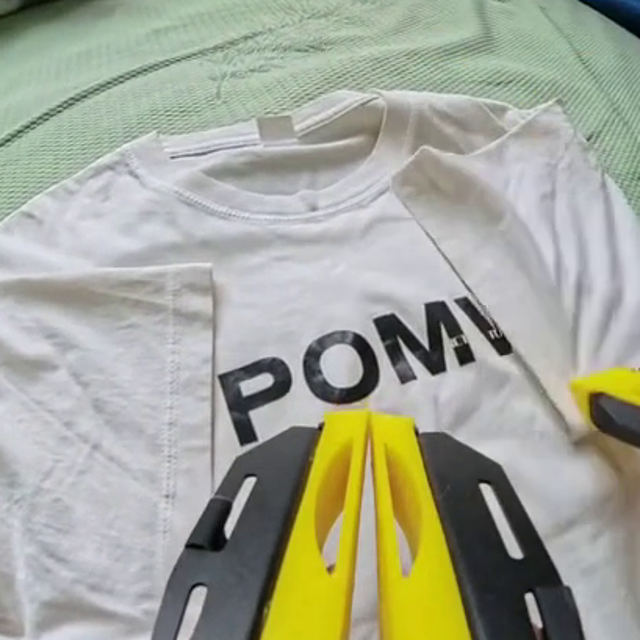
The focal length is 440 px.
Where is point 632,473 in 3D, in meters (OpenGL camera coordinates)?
(0.228, -0.099, -0.256)

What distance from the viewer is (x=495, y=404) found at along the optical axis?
0.284m

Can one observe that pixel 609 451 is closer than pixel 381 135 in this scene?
Yes

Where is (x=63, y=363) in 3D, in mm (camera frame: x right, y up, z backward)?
(-183, -22, -290)

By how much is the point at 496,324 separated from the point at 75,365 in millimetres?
305

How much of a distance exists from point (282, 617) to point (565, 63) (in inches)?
33.36

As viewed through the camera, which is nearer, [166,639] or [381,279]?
[166,639]

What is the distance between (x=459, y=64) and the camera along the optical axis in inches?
21.42

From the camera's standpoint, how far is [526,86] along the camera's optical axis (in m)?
0.540

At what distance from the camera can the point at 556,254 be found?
1.161 ft

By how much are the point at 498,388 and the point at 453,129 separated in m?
0.272

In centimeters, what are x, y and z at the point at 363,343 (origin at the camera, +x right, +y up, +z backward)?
(3.0, -1.5, -30.6)

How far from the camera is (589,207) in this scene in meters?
0.387

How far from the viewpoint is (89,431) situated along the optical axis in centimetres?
26.8

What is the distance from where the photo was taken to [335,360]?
0.982 feet

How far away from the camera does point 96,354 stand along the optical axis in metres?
0.295

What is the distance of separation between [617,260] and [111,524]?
458 millimetres

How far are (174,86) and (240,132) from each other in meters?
0.163

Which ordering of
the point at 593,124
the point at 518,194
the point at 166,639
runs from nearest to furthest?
1. the point at 166,639
2. the point at 518,194
3. the point at 593,124

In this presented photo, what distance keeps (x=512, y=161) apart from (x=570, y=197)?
68 millimetres

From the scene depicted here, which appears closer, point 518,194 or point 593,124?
point 518,194

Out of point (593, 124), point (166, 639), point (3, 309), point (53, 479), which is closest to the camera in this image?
point (166, 639)

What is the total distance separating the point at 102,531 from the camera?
0.235 meters
